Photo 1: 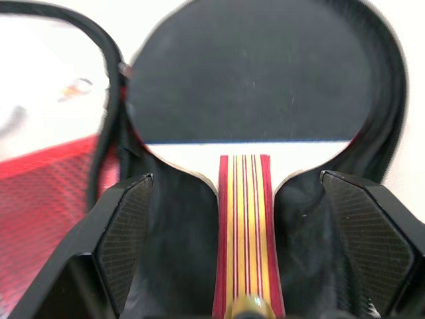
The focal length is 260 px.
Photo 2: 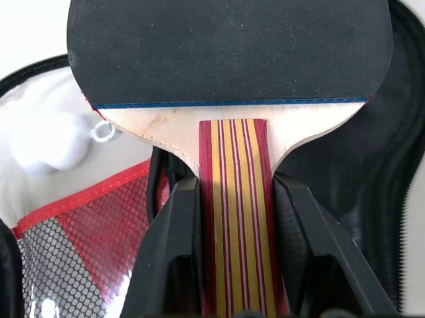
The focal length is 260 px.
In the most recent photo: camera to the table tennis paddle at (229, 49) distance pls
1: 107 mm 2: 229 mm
1
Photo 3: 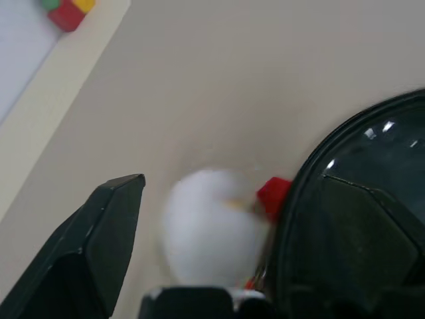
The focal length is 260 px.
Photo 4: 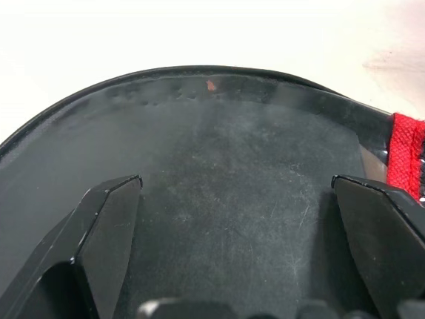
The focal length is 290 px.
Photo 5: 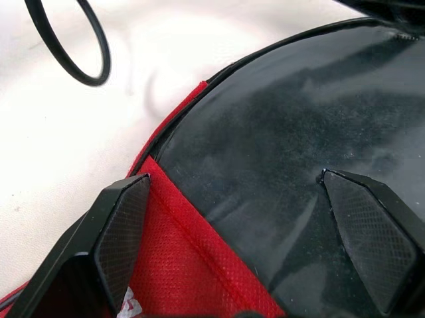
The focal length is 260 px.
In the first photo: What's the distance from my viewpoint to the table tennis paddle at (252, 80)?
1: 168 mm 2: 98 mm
1
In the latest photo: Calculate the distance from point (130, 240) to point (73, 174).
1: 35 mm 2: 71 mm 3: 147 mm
2
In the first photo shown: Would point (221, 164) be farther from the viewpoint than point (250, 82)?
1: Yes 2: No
2
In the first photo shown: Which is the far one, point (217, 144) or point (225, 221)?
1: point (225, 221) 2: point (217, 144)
2
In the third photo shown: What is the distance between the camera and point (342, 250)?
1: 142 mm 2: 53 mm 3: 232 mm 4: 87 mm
4
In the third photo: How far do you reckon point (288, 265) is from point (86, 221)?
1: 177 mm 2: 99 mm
2
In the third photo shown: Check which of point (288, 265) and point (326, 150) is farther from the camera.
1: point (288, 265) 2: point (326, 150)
2
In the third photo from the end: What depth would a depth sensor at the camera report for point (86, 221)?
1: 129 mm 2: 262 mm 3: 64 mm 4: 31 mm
3
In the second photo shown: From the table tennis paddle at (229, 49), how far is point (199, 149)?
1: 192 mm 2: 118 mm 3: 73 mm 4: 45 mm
4
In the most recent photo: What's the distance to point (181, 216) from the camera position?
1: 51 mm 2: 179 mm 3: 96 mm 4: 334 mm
3
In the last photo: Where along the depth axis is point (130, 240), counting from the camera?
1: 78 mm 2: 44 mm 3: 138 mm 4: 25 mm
1
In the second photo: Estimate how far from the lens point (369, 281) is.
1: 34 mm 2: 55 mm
2
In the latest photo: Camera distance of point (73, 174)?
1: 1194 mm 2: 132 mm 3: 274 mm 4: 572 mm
2
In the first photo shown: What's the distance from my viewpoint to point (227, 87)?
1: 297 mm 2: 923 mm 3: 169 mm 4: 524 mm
3
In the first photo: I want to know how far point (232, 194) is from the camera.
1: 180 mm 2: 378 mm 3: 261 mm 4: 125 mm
4
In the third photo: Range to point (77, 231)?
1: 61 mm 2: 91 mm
1
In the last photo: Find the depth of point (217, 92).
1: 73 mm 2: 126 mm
2
